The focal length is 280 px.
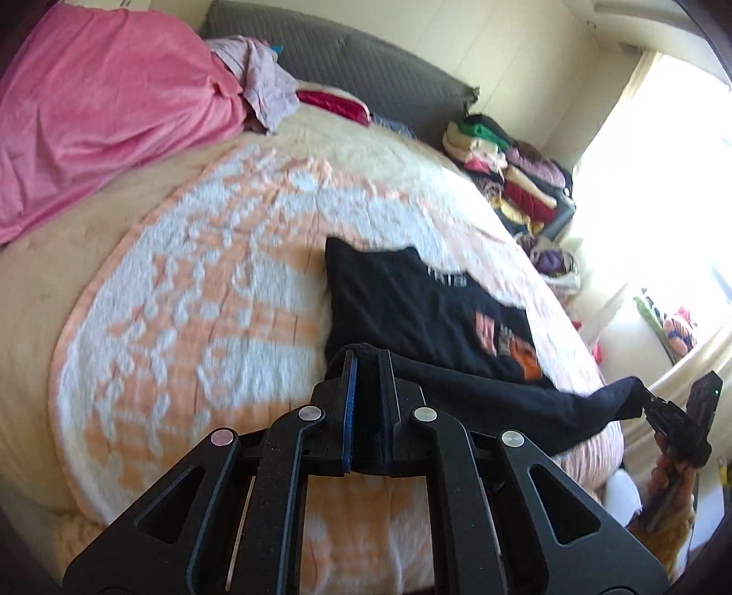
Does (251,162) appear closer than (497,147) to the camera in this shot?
Yes

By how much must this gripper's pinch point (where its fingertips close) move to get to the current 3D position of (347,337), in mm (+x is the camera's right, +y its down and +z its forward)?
(-18, 10, 144)

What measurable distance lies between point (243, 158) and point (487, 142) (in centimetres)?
169.3

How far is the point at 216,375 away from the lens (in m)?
0.201

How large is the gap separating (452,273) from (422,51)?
7.177ft

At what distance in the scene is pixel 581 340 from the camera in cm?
62.4

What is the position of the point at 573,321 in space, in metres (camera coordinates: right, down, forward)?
(1.354, 0.197, 1.471)

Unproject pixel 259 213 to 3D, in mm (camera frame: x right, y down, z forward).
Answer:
(-162, -120, 397)

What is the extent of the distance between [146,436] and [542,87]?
313.6 cm

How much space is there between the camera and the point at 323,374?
0.255 metres

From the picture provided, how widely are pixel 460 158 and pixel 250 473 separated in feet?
6.540

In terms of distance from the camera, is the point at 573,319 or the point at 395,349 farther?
the point at 573,319

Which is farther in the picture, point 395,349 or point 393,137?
point 393,137

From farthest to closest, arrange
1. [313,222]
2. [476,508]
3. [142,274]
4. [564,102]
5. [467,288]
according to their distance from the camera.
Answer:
[564,102] > [467,288] > [313,222] > [142,274] > [476,508]

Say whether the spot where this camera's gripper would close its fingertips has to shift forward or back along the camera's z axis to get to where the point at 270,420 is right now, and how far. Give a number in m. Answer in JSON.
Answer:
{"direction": "forward", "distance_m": 0.066}

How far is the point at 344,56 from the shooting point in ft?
4.761

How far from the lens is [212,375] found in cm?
20.0

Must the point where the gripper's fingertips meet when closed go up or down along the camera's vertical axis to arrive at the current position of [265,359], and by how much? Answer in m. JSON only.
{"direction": "down", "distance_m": 0.026}

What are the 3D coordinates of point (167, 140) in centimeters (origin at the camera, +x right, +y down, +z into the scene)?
(-37.2, -28.3, 37.4)

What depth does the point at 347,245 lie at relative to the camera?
363 millimetres

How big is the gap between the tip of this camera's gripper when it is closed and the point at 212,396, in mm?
141

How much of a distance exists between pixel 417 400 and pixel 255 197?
1.412 feet

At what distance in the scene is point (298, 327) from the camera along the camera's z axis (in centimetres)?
28.3

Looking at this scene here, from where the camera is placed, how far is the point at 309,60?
1.427 m

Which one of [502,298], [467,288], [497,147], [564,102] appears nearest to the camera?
[467,288]

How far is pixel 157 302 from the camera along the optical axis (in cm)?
22.2

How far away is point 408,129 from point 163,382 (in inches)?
82.76
